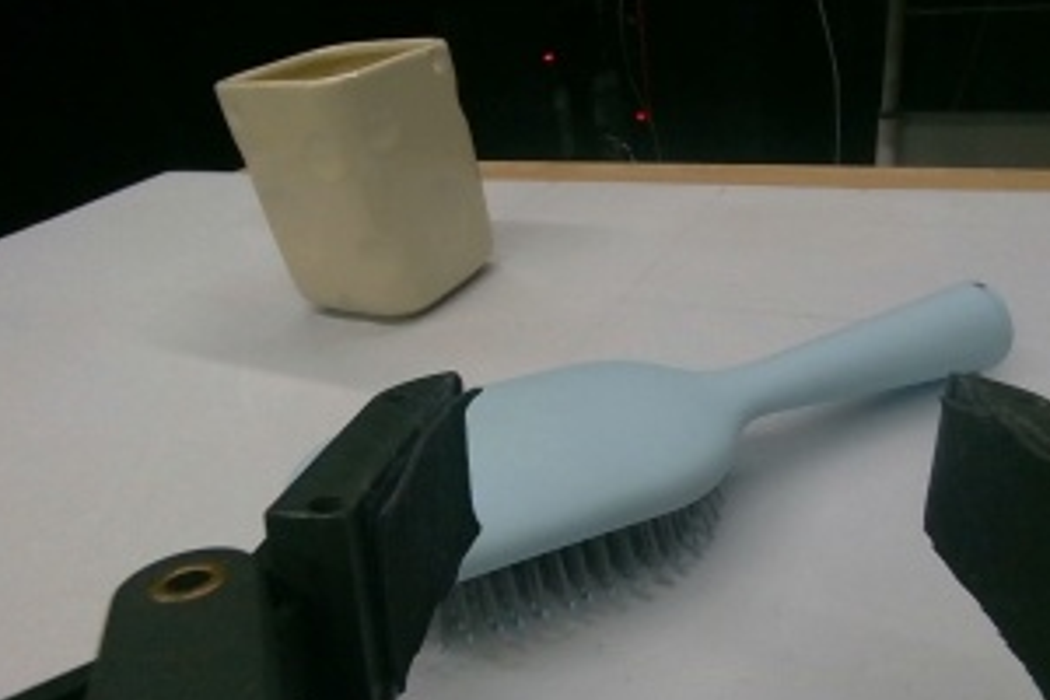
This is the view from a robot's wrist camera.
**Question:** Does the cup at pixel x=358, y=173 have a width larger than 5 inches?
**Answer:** no

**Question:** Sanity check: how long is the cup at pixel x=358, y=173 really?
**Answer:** about 5.2 inches

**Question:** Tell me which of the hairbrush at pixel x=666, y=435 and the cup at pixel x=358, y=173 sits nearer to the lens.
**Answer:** the hairbrush

